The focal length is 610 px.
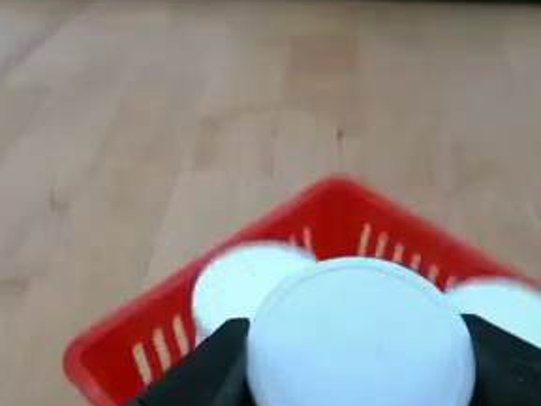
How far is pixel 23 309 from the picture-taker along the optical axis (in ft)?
0.799

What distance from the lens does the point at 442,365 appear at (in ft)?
0.293

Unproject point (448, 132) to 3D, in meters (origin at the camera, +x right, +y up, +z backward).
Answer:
(0.099, 0.039, -0.336)

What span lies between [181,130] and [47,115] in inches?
3.10

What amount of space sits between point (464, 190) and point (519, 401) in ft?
0.762

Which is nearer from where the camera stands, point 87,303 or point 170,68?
point 87,303

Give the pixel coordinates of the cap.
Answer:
(361, 359)

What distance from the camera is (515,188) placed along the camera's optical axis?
29.8cm

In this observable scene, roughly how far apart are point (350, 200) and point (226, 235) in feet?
0.265

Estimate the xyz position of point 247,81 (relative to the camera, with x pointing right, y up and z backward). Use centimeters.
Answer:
(-1.4, 7.4, -37.9)

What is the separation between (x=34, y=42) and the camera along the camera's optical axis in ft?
1.376

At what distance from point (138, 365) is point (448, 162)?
204mm

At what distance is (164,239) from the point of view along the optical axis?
10.76 inches

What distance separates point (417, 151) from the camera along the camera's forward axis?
0.322 m

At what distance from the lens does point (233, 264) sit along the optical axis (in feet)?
0.532

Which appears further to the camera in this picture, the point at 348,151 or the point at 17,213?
the point at 348,151

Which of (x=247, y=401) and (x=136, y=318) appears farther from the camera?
(x=136, y=318)

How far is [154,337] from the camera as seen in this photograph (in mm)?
181
